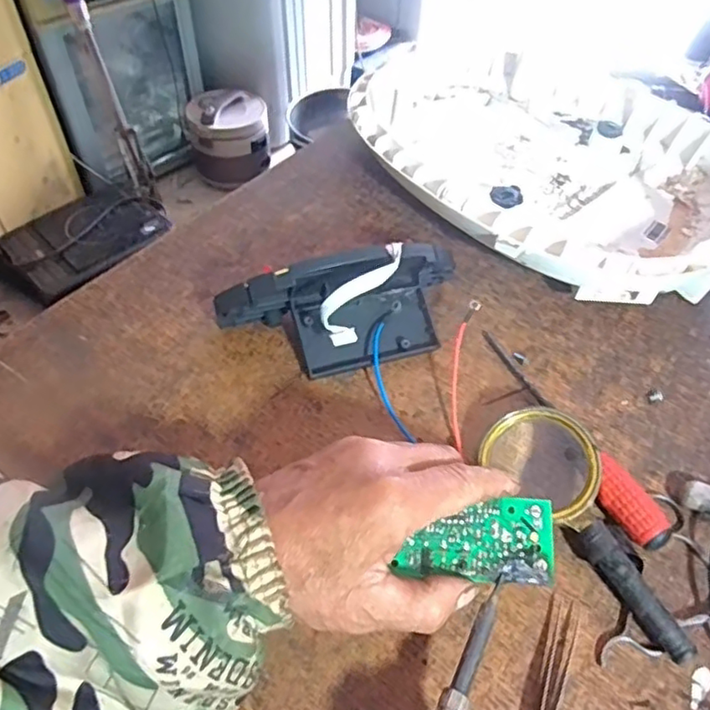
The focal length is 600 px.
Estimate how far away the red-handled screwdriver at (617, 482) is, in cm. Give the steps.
Opposite edges: (482, 332), (676, 529)
True span parallel to the image plane ≈ 17.4 cm
Span in pixels = √((676 − 482)² + (529 − 332)²) = 276 px
Distance from the camera = focal length × true span ÷ span in pixels = 600 × 17.4 ÷ 276 = 37.8 cm
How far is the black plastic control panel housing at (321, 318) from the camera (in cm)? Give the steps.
Opposite edges: (218, 325), (455, 267)
True span parallel to the image plane ≈ 16.1 cm
Span in pixels = √((455 − 218)² + (325 − 267)²) = 244 px
Distance from the camera = focal length × true span ÷ span in pixels = 600 × 16.1 ÷ 244 = 39.6 cm
